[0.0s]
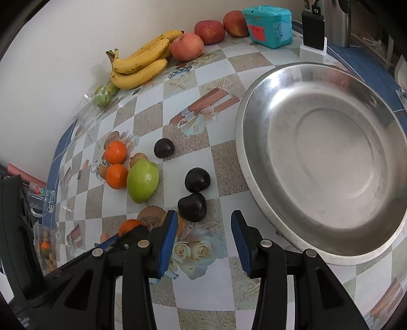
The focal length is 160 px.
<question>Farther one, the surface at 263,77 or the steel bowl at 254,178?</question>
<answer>the surface at 263,77</answer>
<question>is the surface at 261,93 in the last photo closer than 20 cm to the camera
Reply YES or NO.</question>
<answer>YES</answer>
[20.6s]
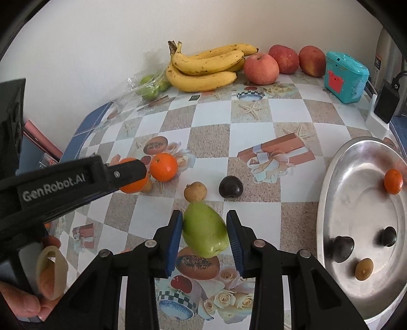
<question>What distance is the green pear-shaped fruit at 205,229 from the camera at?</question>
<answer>about 11.0 cm</answer>
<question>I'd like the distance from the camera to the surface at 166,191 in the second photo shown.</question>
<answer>about 21.1 cm</answer>
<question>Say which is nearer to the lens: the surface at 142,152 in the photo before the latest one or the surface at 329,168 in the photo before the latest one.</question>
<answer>the surface at 329,168 in the photo before the latest one</answer>
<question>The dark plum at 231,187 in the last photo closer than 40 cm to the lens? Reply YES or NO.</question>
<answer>YES</answer>
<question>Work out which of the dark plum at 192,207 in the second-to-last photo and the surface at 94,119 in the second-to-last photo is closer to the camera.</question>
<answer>the dark plum at 192,207 in the second-to-last photo</answer>
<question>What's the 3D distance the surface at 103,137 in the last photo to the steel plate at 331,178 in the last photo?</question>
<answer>about 47.2 cm</answer>
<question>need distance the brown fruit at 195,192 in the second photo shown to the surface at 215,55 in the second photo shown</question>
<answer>about 30.3 cm</answer>
